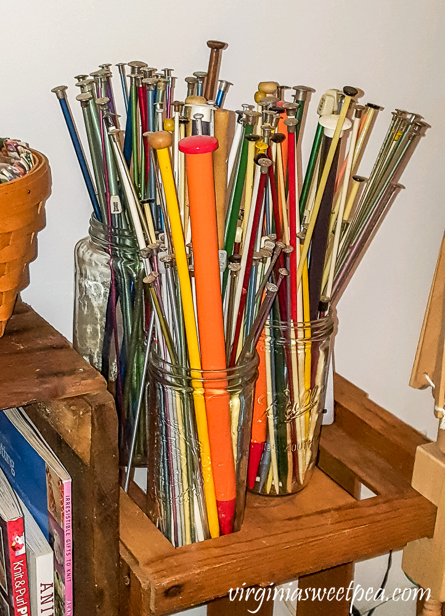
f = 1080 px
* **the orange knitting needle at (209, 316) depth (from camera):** 37.0 inches.
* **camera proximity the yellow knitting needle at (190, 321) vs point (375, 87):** The yellow knitting needle at (190, 321).
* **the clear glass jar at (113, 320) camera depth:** 42.1 inches.
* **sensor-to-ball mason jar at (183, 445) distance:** 38.8 inches.
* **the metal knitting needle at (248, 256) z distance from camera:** 37.6 inches.
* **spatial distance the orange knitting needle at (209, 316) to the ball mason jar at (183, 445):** 5.0 inches.
